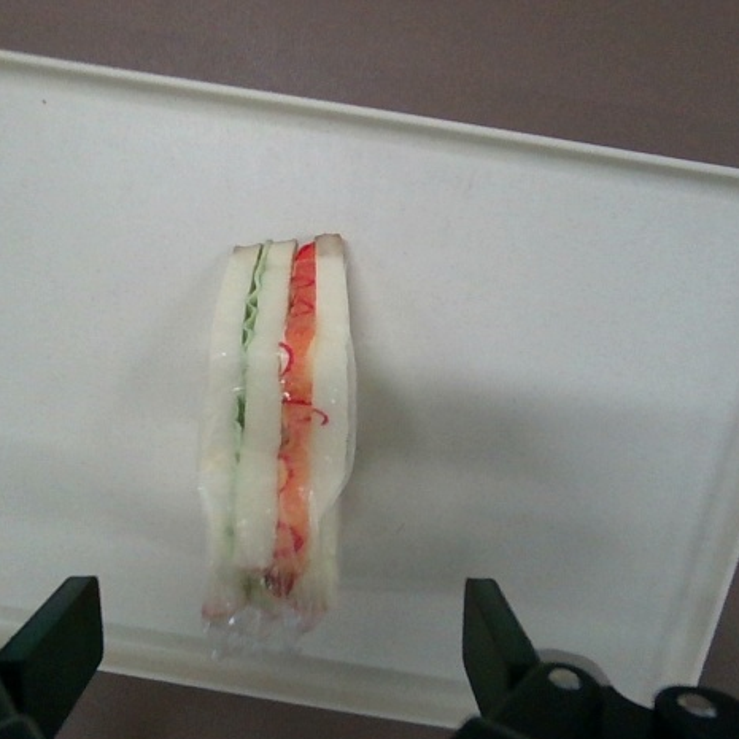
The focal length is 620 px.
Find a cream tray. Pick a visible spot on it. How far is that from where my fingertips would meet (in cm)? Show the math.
Where the fingertips would meet: pixel (287, 587), depth ≈ 16.3 cm
Cream tray: pixel (568, 286), depth ≈ 25.6 cm
Ahead = object depth - fingertip depth = 25.6 - 16.3 = 9.3 cm
Right of the fingertips ≈ 11.0 cm
Down from the fingertips ≈ -9.5 cm
Distance = √(ahead² + right² + down²) = √(9.3² + 11.0² + (-9.5)²) = 17.3 cm
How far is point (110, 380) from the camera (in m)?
0.274
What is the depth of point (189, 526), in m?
0.287
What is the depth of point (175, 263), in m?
0.262
